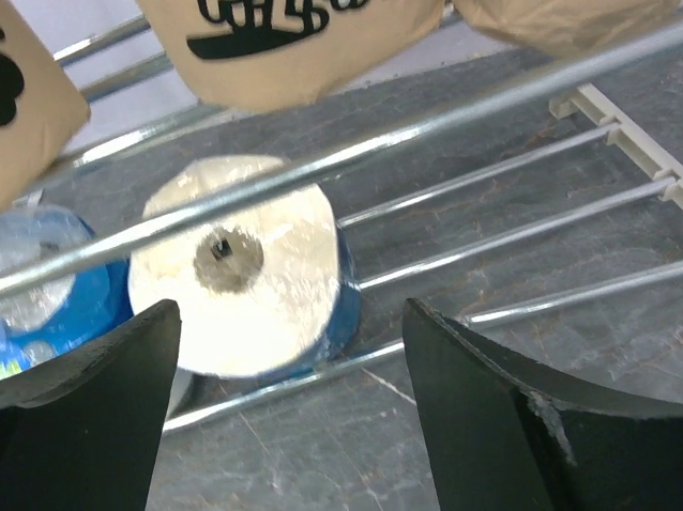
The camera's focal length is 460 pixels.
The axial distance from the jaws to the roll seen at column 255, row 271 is 0.05 m.
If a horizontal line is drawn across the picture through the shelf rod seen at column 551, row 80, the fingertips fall below it.
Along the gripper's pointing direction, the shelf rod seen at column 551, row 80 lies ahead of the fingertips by 0.04 m.
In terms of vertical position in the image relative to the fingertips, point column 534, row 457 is further down.
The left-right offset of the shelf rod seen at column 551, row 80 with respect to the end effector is 0.08 m right.
